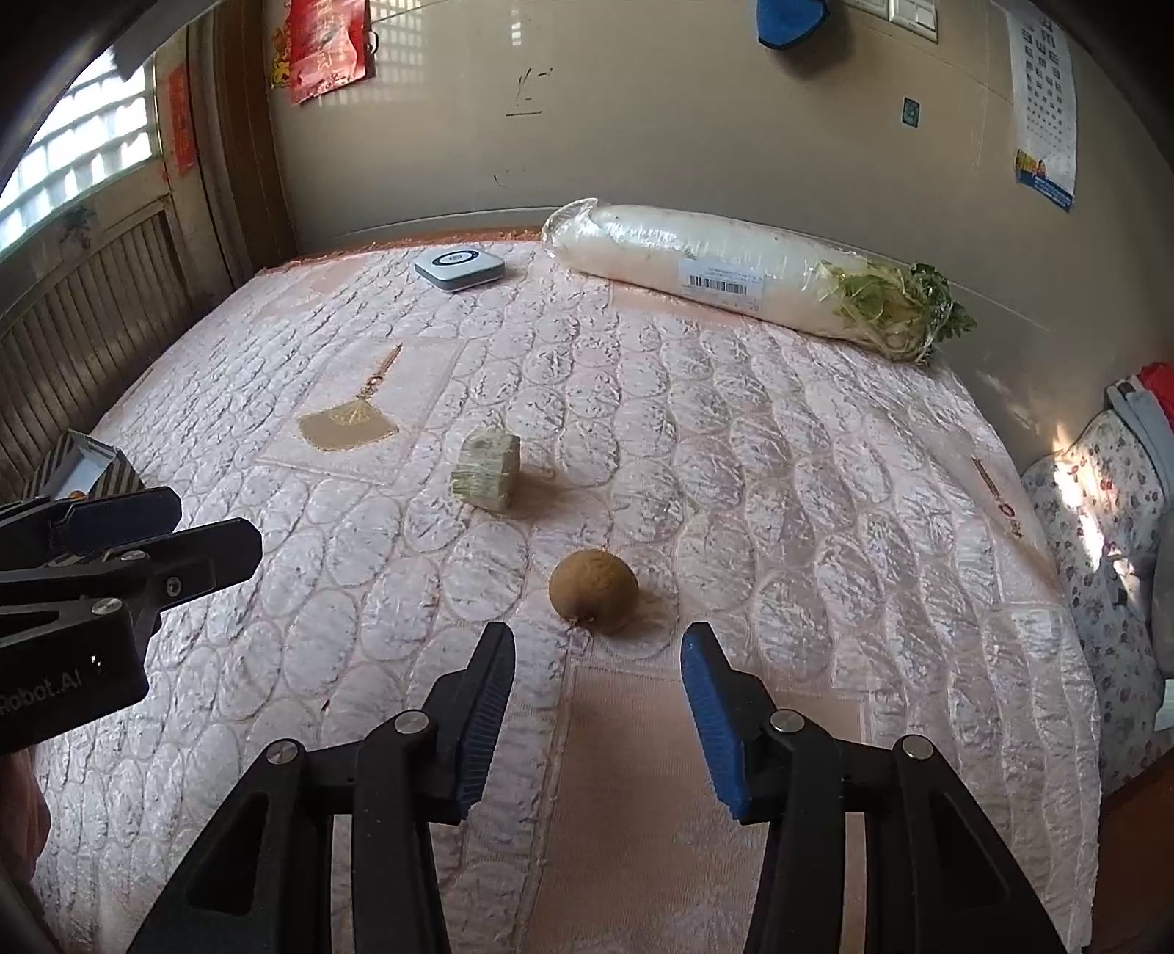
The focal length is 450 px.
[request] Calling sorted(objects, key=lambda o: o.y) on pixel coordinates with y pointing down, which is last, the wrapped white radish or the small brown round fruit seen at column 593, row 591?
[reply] The small brown round fruit.
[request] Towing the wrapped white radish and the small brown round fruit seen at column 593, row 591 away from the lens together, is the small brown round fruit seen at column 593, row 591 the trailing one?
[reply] Yes.
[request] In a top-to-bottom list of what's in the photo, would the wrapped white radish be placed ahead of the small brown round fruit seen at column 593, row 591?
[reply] Yes.
